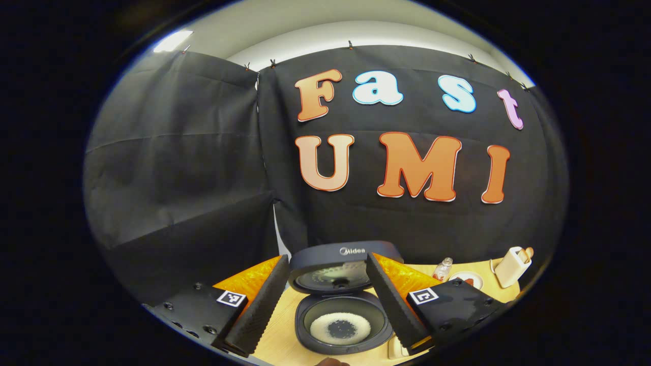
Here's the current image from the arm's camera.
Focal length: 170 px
What distance separates the surface at <326, 185> from the camera? Reply in plain English.
The camera is 89.4 cm from the surface at <326, 185>.
Between the surface at <297, 223> and the surface at <313, 72>, which is nearer the lens? Reply in plain English.
It looks like the surface at <313, 72> is nearer.
Which is nearer to us in this shot, the surface at <327, 238> or the surface at <293, 267>? Reply in plain English.
Closer: the surface at <293, 267>
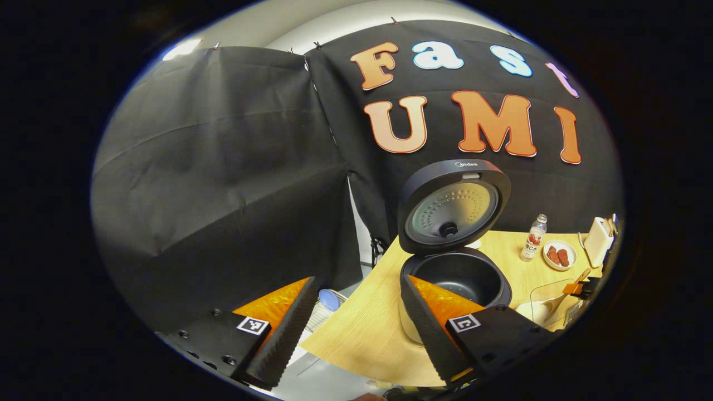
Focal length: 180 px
What distance separates the surface at <386, 306> from the camera? Reply in plain English.
The camera is 43.5 cm from the surface at <386, 306>.
Between the surface at <290, 156> and the surface at <394, 180>, which is nearer the lens? Reply in plain English.
It looks like the surface at <290, 156> is nearer.
Which is nearer to us in this shot, the surface at <410, 102> or the surface at <287, 324>? Reply in plain English.
Closer: the surface at <287, 324>
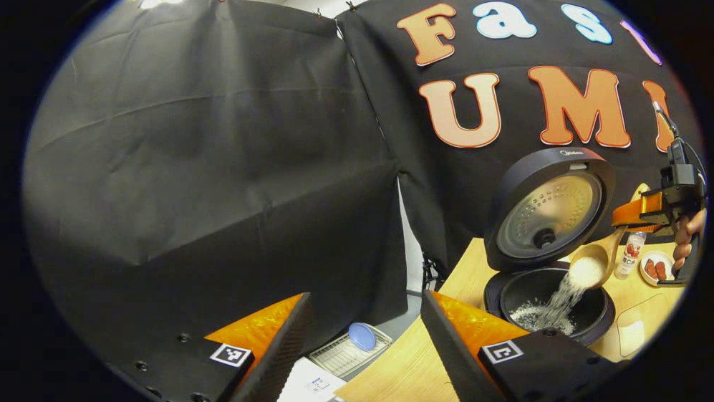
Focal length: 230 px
What distance separates the surface at <369, 230> from the camera? Reply in plain English.
The camera is 100.4 cm from the surface at <369, 230>.
Between the surface at <293, 55> and the surface at <214, 222>, which is nearer the lens? Reply in plain English.
It looks like the surface at <214, 222> is nearer.
Which is nearer to us in this shot, the surface at <333, 360> or the surface at <203, 322>? Reply in plain English.
Closer: the surface at <203, 322>
